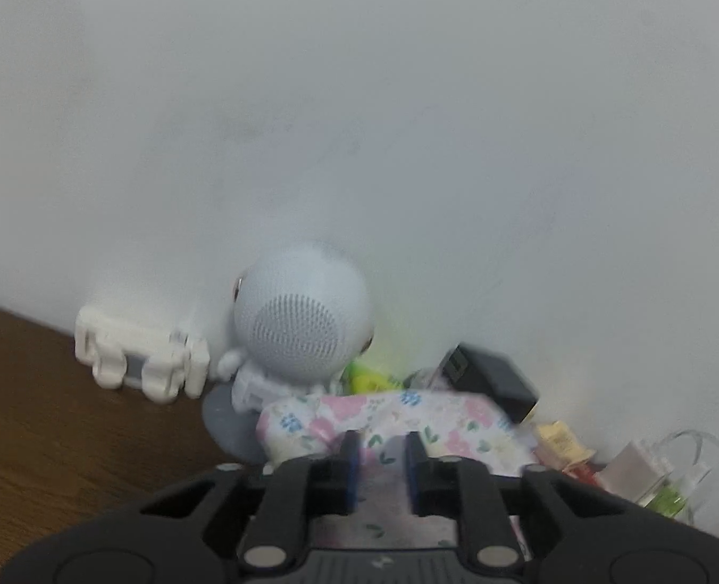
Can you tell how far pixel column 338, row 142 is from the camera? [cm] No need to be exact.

Close to 24 centimetres.

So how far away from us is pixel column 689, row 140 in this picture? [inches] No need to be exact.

It's 10 inches away.

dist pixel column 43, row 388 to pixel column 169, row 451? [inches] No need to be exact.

Estimated: 4 inches.

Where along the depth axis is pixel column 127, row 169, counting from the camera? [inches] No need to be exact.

Pixel column 127, row 169 sits about 9 inches away.

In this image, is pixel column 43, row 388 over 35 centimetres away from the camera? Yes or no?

No.

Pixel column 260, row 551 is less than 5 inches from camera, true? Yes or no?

Yes.

